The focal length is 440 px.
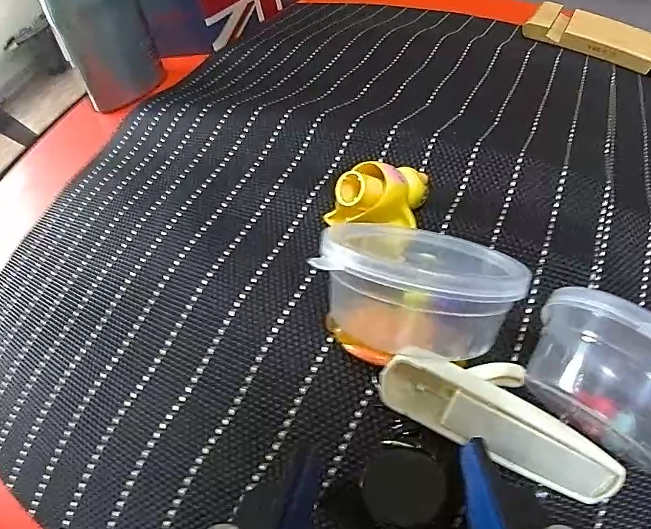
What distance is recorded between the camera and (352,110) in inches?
9.05

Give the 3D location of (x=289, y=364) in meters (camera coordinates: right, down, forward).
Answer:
(-0.012, 0.033, 0.146)

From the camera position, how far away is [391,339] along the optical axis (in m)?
0.115

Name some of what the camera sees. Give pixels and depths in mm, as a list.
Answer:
- cream clip (502, 428): 104 mm

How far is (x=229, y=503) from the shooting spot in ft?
0.387

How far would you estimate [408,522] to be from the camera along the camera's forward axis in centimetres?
9.6

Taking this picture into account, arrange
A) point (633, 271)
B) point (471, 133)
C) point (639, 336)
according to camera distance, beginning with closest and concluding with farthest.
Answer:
point (639, 336)
point (633, 271)
point (471, 133)

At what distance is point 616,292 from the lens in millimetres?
139

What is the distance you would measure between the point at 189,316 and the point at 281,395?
0.176 ft

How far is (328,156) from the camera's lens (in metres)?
0.208

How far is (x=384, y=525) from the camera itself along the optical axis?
99 millimetres

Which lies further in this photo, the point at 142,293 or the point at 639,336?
the point at 142,293

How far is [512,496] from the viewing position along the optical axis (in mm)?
80

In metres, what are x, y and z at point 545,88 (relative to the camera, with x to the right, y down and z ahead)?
(0.128, -0.114, 0.233)

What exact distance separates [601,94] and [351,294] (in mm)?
232

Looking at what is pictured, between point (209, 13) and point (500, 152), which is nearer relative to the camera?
point (500, 152)

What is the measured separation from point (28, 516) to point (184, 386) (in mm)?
90

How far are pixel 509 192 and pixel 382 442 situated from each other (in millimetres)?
116
